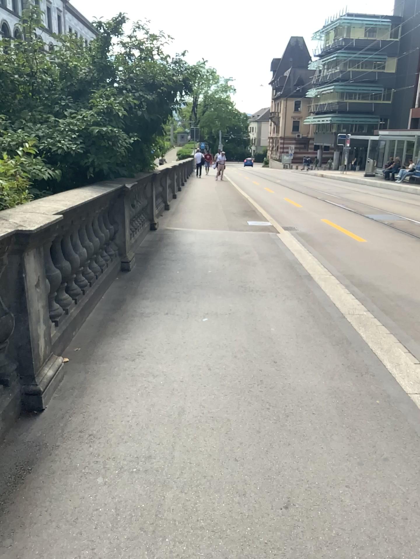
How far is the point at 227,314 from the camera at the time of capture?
427 cm

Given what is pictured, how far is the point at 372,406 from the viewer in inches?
113

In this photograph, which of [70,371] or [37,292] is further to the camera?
[70,371]

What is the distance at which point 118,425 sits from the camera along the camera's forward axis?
2525 mm

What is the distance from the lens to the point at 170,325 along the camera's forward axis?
13.2ft

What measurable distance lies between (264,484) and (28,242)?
1.64 meters

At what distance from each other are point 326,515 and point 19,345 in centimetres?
169

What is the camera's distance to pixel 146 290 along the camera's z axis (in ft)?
16.1

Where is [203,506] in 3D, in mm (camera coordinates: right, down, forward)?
(-24, 986, 1963)

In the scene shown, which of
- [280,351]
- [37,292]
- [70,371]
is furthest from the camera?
[280,351]

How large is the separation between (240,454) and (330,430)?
576 millimetres

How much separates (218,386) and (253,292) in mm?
1946

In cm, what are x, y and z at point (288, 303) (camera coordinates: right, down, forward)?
(78, 30, 458)

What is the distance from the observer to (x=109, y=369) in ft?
10.4

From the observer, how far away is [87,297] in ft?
12.8

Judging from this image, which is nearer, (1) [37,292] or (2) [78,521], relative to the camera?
(2) [78,521]

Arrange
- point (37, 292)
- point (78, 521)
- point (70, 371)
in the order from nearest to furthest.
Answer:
point (78, 521) → point (37, 292) → point (70, 371)

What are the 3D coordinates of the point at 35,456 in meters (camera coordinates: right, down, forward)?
(-0.84, 0.89, 2.25)

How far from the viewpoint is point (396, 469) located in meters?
2.27

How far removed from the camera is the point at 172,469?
219 centimetres

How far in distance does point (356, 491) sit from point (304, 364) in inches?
52.7

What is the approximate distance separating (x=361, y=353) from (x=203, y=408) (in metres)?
1.53
